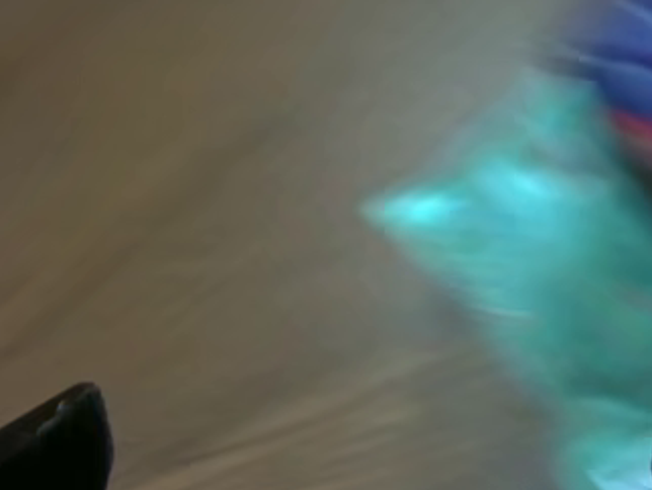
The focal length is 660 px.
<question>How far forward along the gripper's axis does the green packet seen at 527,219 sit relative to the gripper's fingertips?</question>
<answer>I'd say 15 centimetres.</answer>
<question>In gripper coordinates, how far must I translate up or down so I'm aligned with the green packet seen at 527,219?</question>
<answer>Go 5 centimetres down.</answer>
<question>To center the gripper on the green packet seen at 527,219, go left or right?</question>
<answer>Right, no doubt.</answer>
